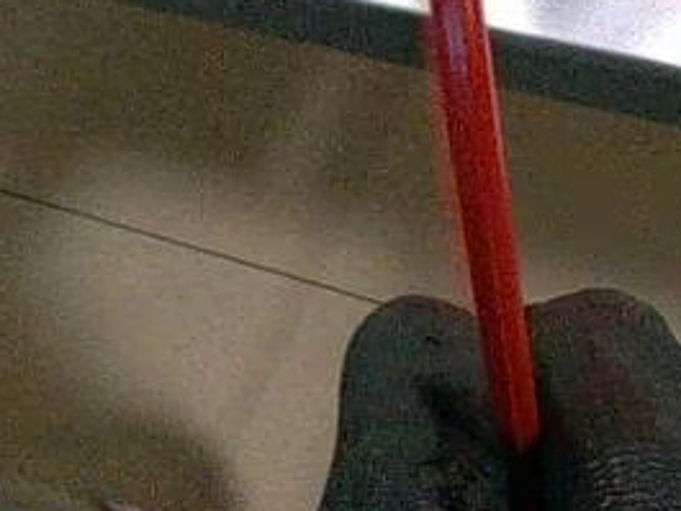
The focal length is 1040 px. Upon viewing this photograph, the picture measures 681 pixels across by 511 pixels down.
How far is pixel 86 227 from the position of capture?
3.263 ft

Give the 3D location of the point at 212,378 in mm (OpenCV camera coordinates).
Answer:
(-108, 106, 903)

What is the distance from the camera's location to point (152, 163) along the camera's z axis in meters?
1.014

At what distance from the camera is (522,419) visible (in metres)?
0.074

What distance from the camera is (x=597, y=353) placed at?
3.03 inches

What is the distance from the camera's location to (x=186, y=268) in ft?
3.136

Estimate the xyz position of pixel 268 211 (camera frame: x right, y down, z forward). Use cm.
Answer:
(-6.4, -4.0, 96.8)

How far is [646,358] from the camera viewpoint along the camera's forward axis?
77 mm

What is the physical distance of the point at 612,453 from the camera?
0.215ft

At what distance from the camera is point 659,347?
0.079 metres

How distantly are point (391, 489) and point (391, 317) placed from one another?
25 mm

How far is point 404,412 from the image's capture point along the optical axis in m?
0.074

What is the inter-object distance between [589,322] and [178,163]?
946 millimetres

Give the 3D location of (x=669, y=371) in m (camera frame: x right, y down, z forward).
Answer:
(0.025, 0.009, 0.076)
